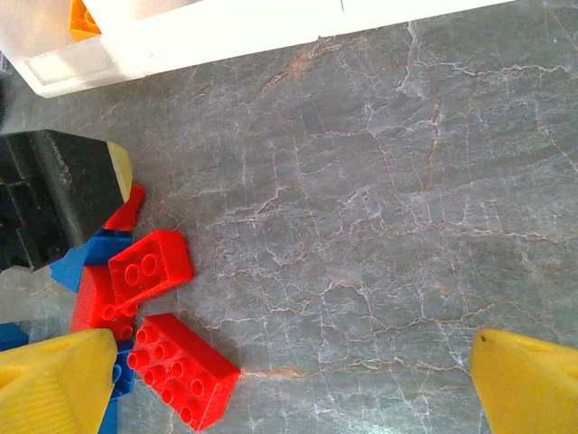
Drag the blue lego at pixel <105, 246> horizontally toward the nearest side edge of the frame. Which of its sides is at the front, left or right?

left

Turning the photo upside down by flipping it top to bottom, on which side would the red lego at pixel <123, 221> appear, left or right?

left

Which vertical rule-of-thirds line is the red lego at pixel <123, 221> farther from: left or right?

right

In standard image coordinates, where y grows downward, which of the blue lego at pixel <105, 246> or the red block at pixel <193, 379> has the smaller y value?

the blue lego

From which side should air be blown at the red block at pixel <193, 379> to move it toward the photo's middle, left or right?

left

